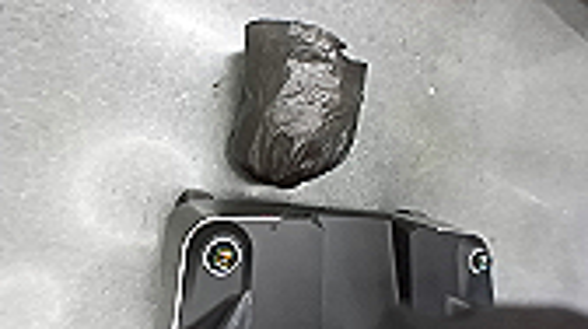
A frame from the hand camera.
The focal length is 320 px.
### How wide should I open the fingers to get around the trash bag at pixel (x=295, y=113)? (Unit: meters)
0.251 m

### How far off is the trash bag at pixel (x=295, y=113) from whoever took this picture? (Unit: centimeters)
62.1 cm

